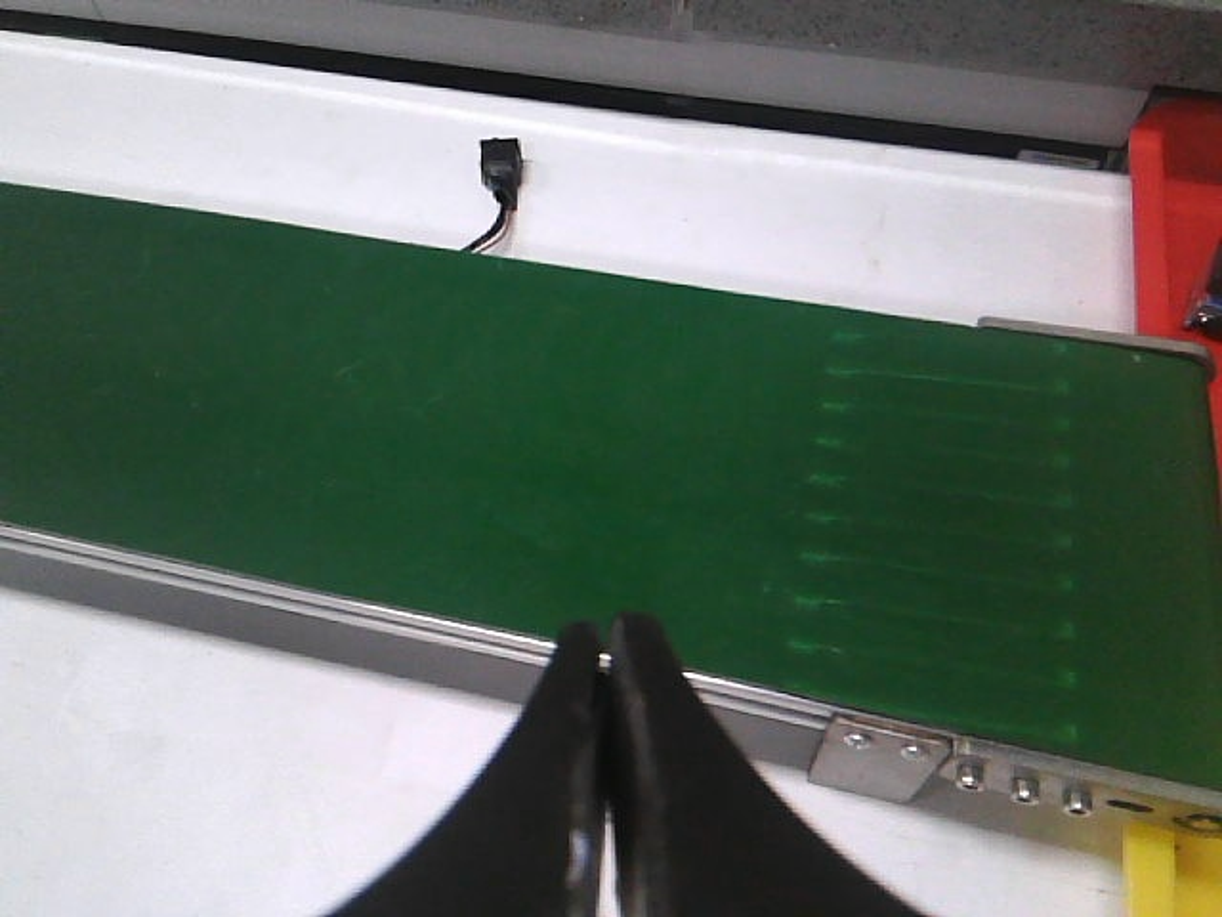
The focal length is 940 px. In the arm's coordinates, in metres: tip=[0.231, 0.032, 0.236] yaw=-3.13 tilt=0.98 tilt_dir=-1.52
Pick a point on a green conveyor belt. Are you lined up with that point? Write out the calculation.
Green conveyor belt: pixel (919, 520)
Going straight down, the gripper lands at: (670, 914)
Offset right in the picture: about 0.084 m
Offset up in the picture: about 0.109 m
Picture right, in the arm's axes = (cos(yaw), sin(yaw)) = (cos(-3.13), sin(-3.13)) = (-1.000, -0.012)
Picture up, in the arm's axes = (-sin(yaw), cos(yaw)) = (0.012, -1.000)
Move = offset right * picture right + offset up * picture up = 0.084 * (-1.000, -0.012) + 0.109 * (0.012, -1.000) = (-0.083, -0.110) m
Target = tip + move = (0.231, 0.032) + (-0.083, -0.110) = (0.148, -0.078) m
Length of the move = sqrt((-0.083)^2 + (-0.110)^2) = 0.138 m
Lined up (within 0.02 m)? 0.138 >= 0.02, so no
